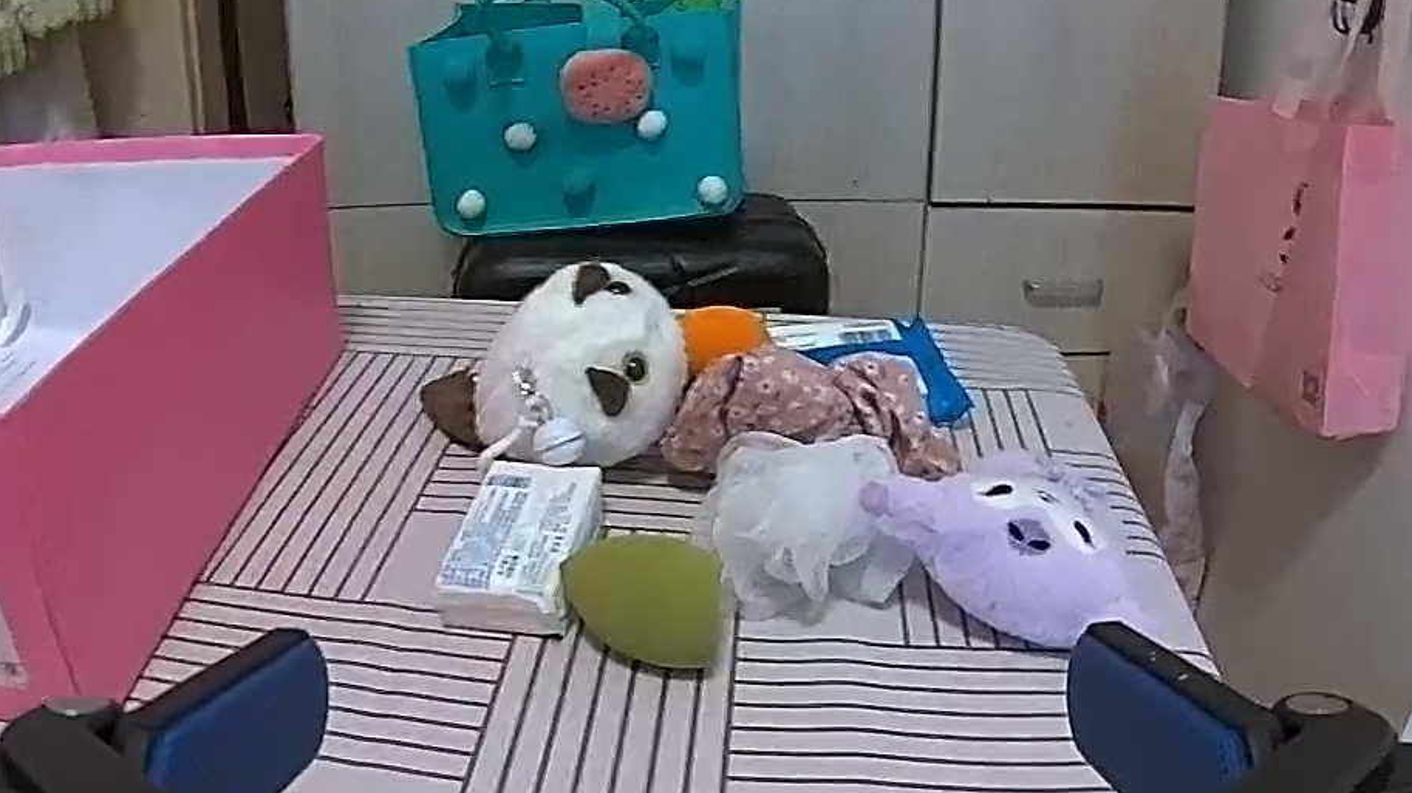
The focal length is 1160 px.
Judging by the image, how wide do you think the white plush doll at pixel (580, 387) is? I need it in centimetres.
8 centimetres
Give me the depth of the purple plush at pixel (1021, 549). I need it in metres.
0.35 metres
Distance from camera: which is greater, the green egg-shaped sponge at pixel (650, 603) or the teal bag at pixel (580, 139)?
the teal bag
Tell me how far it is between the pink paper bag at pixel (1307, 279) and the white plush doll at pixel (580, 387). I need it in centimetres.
75 centimetres
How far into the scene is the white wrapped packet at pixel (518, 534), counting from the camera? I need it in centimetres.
38 centimetres
